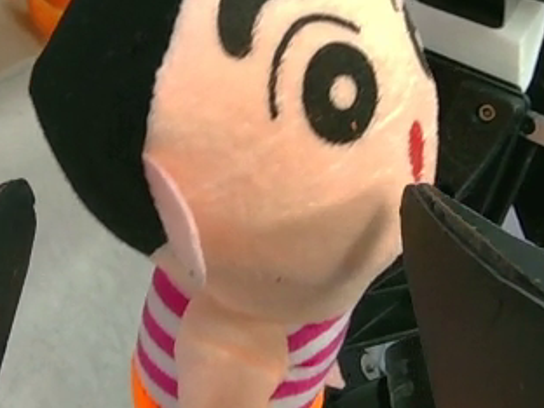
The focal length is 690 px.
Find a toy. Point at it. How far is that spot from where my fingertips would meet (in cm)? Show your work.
Where the fingertips would meet: at (219, 194), depth ~ 14.9 cm
Toy: at (232, 89), depth ~ 13.3 cm
Forward = object depth - fingertip depth = 13.3 - 14.9 = -1.6 cm
Right of the fingertips ~ 0.3 cm
Down from the fingertips ~ -2.2 cm
Distance = sqrt(forward**2 + right**2 + down**2) = sqrt((-1.6)**2 + 0.3**2 + (-2.2)**2) = 2.7 cm
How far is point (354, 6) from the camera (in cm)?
14.4
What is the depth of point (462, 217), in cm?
11.7
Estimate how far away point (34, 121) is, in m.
0.588
